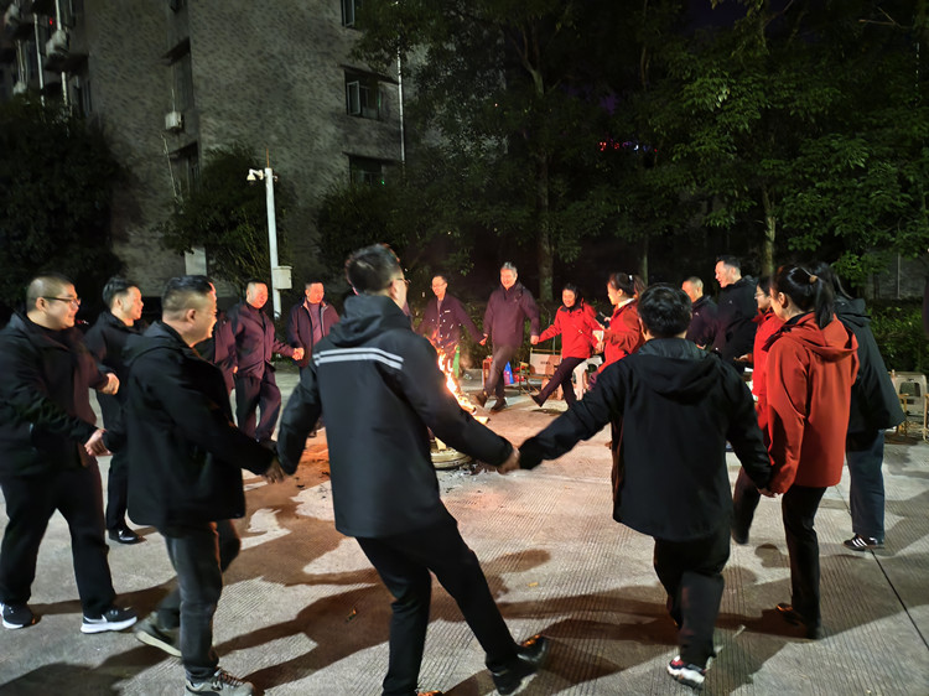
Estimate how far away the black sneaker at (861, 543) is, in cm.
361.8
